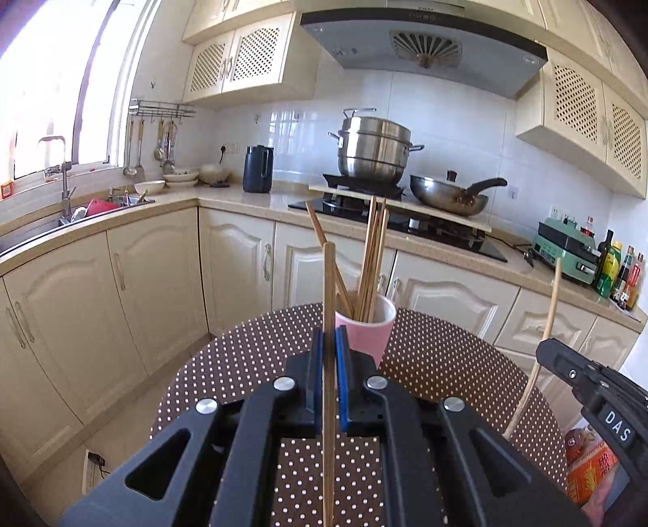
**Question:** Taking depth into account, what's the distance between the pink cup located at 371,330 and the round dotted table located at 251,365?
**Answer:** 0.171 m.

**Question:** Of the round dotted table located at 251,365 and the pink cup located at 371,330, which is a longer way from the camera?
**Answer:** The round dotted table.

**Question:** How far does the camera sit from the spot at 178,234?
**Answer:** 0.872 m.

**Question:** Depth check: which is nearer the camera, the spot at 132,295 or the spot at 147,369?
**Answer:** The spot at 132,295.

